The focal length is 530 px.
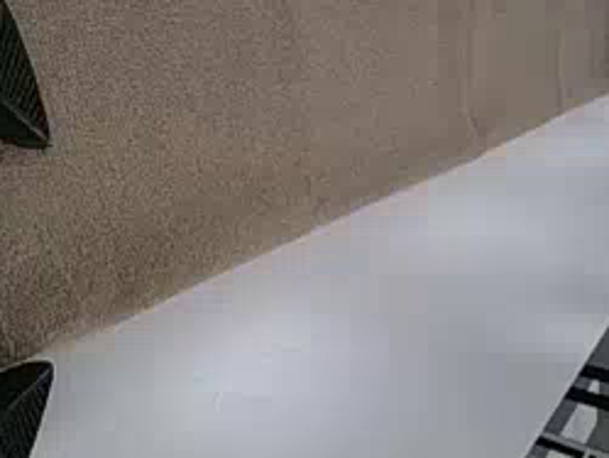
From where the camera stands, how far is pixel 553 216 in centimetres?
64.7

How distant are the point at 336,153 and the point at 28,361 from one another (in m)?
0.201

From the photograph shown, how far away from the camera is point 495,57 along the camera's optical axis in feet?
1.516

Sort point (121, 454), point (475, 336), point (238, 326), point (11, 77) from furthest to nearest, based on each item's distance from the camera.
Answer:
point (475, 336) > point (238, 326) > point (121, 454) > point (11, 77)

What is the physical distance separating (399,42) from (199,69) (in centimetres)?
16.3

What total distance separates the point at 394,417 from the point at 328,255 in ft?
0.541

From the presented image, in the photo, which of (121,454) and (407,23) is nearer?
(121,454)

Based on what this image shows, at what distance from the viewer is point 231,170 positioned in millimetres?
259

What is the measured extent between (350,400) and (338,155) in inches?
6.71

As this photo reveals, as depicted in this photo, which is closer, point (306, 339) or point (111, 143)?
point (111, 143)

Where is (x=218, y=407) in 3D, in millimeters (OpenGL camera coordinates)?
(-46, -95, -276)

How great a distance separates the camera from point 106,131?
0.213 meters

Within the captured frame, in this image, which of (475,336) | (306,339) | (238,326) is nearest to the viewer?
(238,326)

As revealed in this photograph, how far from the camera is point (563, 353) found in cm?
74.8

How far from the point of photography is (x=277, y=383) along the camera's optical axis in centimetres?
31.0

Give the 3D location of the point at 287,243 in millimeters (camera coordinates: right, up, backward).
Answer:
(-11, -8, -303)

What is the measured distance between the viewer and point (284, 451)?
32.1cm

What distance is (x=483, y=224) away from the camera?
19.75 inches

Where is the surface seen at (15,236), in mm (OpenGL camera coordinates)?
(-109, -3, -190)

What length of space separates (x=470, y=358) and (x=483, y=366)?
0.032m

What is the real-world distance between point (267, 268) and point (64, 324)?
0.406ft

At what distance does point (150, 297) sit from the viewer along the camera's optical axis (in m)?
0.227
